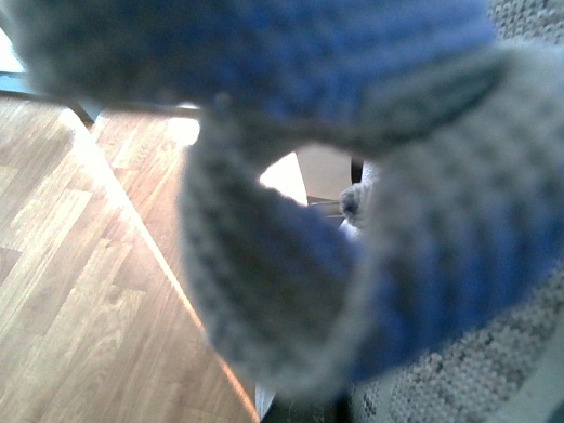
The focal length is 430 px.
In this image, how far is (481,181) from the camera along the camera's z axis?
2.36 inches

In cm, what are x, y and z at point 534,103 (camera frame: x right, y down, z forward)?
(3.6, -1.6, 6.1)

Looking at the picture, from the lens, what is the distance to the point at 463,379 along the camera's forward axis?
0.217ft

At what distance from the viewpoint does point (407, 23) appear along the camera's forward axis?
0.06 m

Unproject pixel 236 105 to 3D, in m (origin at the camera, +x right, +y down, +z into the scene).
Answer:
(-0.006, -0.015, 0.063)

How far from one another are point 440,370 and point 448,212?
2.8 cm

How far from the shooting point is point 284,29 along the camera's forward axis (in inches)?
2.36

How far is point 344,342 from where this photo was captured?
6.6 centimetres

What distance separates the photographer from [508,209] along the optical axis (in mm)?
59

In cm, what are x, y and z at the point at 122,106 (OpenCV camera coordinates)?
(-2.3, -1.5, 6.5)

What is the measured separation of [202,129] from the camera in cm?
7.0

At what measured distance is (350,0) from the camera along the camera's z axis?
0.06 metres

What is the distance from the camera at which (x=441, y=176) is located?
6.2cm

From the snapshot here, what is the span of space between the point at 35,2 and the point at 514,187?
0.07 meters

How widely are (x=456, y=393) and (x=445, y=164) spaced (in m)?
0.04

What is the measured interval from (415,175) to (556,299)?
2.9 centimetres
